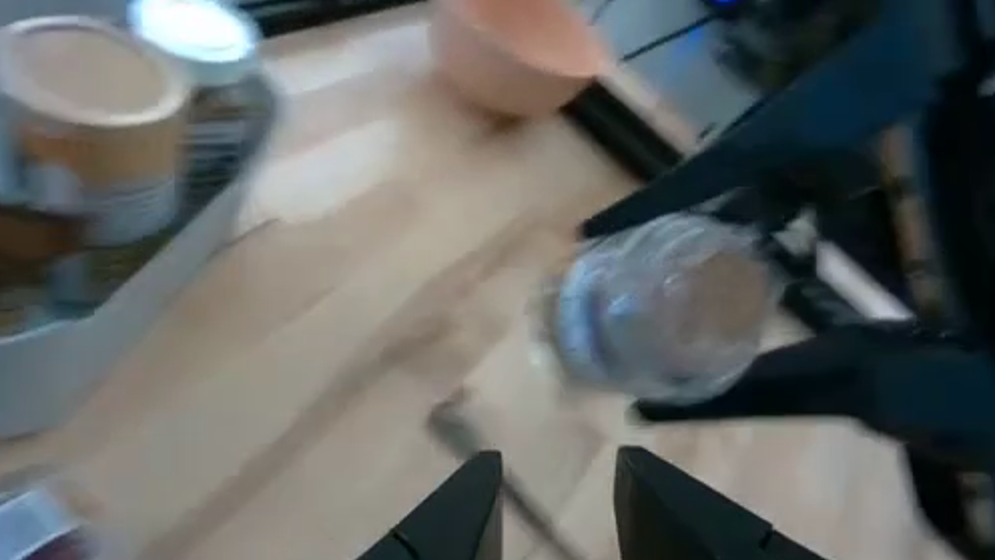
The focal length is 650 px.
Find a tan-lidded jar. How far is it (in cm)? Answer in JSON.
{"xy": [91, 87], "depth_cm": 21.8}
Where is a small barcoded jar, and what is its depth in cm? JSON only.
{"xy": [29, 552], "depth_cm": 20.2}
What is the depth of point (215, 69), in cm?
26.3
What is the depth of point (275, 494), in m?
0.289
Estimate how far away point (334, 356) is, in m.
0.344
